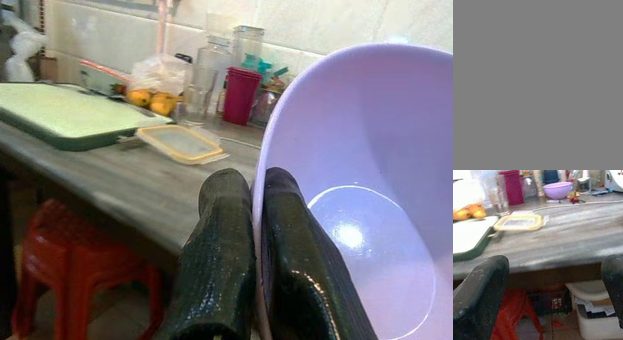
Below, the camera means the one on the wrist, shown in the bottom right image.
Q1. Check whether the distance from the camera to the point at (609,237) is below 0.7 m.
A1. yes

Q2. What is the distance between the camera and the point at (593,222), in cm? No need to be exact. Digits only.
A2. 44

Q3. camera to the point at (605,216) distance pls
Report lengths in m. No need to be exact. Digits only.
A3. 0.47

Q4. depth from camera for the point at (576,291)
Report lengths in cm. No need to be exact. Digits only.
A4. 80

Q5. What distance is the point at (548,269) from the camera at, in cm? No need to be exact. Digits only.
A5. 32

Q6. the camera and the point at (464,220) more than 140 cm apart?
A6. no

